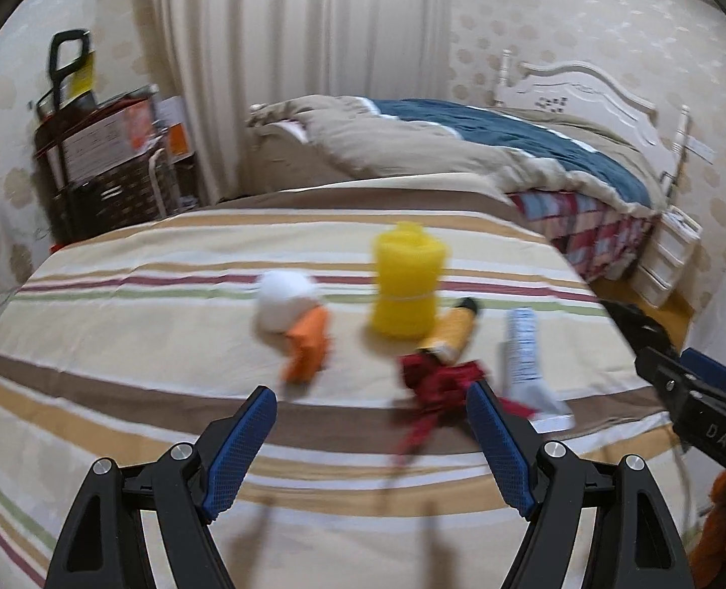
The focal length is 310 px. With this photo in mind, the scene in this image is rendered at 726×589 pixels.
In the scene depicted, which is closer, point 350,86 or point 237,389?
point 237,389

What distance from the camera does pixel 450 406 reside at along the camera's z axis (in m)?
0.16

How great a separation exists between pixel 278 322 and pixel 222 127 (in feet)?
5.98

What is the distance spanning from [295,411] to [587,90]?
2480mm

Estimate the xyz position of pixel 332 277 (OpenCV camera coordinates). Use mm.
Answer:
(-27, -15, 267)

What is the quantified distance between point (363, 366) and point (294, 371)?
0.149 feet

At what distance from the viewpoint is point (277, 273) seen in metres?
0.21

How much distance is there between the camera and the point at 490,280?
0.27 m

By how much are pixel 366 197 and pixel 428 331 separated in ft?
0.68

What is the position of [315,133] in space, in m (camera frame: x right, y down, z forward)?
(-0.116, -0.398, 0.681)

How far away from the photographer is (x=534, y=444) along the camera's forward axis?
71mm

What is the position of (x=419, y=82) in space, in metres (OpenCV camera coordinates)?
(0.422, -1.636, 1.932)

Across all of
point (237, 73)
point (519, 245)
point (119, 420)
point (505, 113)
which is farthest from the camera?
point (505, 113)

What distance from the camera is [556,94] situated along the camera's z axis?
1586mm

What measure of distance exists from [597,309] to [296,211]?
1.147 feet

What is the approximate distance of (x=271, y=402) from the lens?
0.11 meters

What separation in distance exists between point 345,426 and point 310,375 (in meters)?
0.04

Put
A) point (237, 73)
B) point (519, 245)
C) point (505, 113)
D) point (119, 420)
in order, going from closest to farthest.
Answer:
point (119, 420), point (519, 245), point (237, 73), point (505, 113)

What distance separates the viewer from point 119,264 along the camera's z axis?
11.19 inches

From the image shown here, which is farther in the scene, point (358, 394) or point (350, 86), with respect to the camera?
point (350, 86)

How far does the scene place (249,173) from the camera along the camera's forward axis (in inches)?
69.22

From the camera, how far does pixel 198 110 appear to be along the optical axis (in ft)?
4.47
